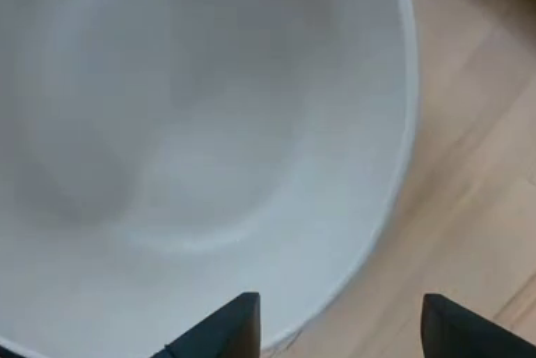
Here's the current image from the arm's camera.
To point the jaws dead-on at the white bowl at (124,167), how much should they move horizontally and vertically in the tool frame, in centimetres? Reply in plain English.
Along its own axes, the gripper should go toward the white bowl at (124,167) by 9cm to the left and 2cm up.
